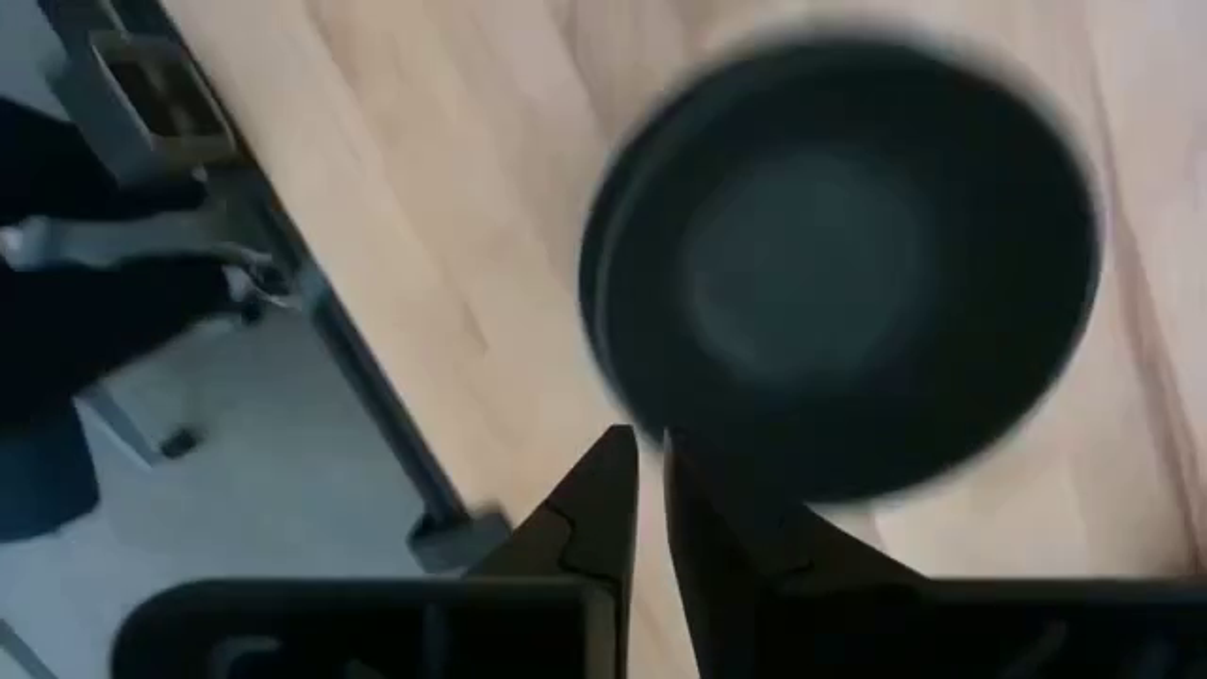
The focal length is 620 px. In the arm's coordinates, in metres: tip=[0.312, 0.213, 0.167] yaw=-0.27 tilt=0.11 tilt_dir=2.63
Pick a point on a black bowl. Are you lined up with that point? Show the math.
Black bowl: pixel (840, 263)
Where the gripper would land: (667, 257)
Error right in the image ≈ 0.068 m
Error up in the image ≈ 0.005 m
Image right, in the arm's axes = (cos(yaw), sin(yaw)) = (cos(-0.27), sin(-0.27)) = (0.964, -0.267)
Image up, in the arm's axes = (-sin(yaw), cos(yaw)) = (0.267, 0.964)
Move = error right × image right + error up × image up = 0.068 × (0.964, -0.267) + 0.005 × (0.267, 0.964) = (0.067, -0.013) m
Target = tip + move = (0.312, 0.213) + (0.067, -0.013) = (0.379, 0.200) m
Distance to move = √(0.067² + (-0.013)²) = 0.068 m
Lined up (within 0.02 m)? 0.068 ≥ 0.02, so no
